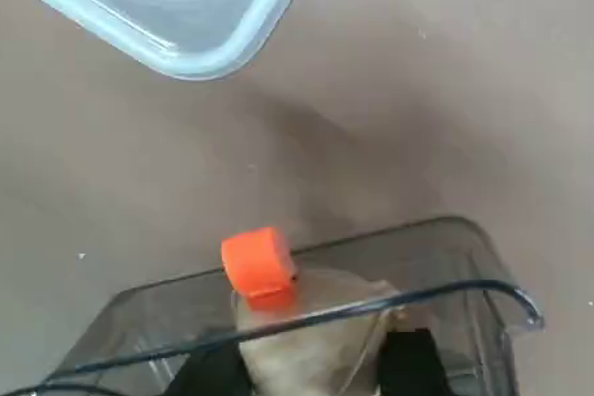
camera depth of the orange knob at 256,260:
13.5 cm
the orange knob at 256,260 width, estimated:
1.7 cm
